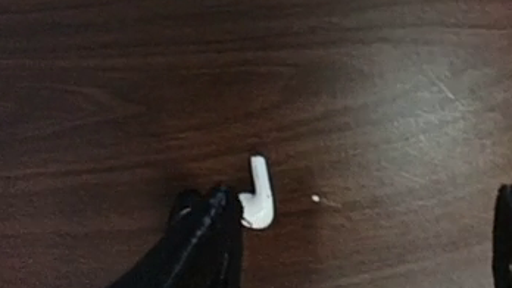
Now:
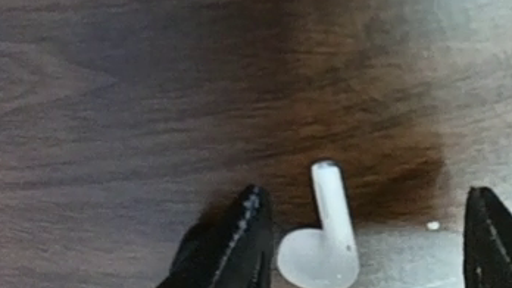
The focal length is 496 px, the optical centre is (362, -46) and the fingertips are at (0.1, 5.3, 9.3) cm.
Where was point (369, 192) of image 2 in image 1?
[279, 176]
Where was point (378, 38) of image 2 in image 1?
[290, 94]
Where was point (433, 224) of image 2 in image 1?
[315, 197]
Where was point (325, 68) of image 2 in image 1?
[261, 108]
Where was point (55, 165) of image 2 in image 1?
[98, 159]
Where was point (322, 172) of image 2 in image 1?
[257, 162]
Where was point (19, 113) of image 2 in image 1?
[79, 128]
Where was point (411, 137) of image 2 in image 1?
[304, 146]
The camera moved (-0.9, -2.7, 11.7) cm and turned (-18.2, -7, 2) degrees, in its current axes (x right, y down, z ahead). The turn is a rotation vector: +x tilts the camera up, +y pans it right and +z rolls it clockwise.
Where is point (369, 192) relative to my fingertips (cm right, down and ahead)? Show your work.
Same point in image 1: (279, 176)
Lens distortion: noticeable, but triangulation still works here
Without the rotation = (279, 176) rotated by (18.2, 7, -2) degrees = (350, 5)
Parallax in y = 5 - 192 = -187 px
Pixels from centre = 5 - (-46) = 51 px
Depth = (focal length · move down - pixels from centre · move ahead) / parallax = (496 · (-2.7) - 51 · 11.7) / (-187) = (-1339.2 - 596.7) / (-187) = -1935.9 / (-187) = 10.4 cm
Right of the camera ≈ 0.1 cm
Down from the camera ≈ 5.4 cm
Offset = (right, down, depth) - fingertips = (0.1, 5.4, 10.4) - (0.1, 5.3, 9.3) = (0.0, 0.1, 1.1) cm
If I closed now, would that point be between the fingertips? maybe
